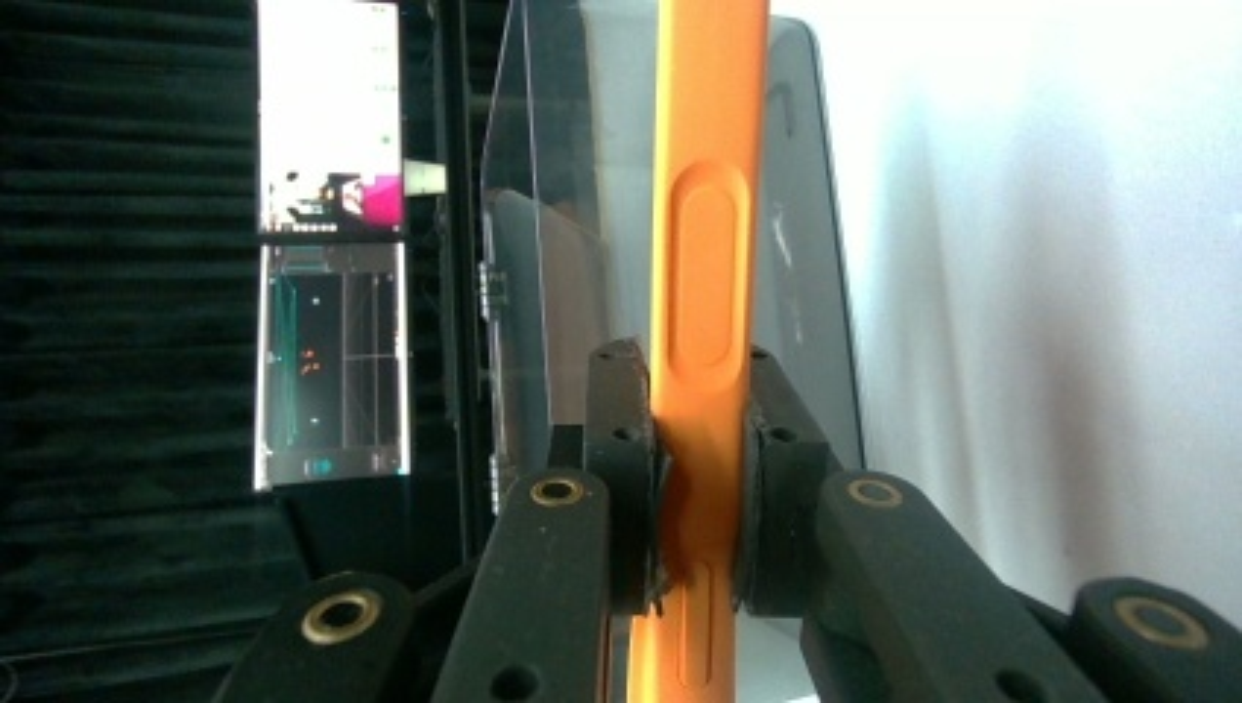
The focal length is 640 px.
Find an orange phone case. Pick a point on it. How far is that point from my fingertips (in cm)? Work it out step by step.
Where the fingertips would meet: pixel (675, 393), depth ≈ 11.4 cm
Orange phone case: pixel (713, 33), depth ≈ 7.7 cm
Forward = object depth − fingertip depth = 7.7 − 11.4 = -3.7 cm
Right of the fingertips ≈ 0.2 cm
Down from the fingertips ≈ -4.6 cm
Total distance = √(forward² + right² + down²) = √((-3.7)² + 0.2² + (-4.6)²) = 5.9 cm
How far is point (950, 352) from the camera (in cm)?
16.7
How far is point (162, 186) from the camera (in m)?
2.066
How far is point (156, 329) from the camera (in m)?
2.021
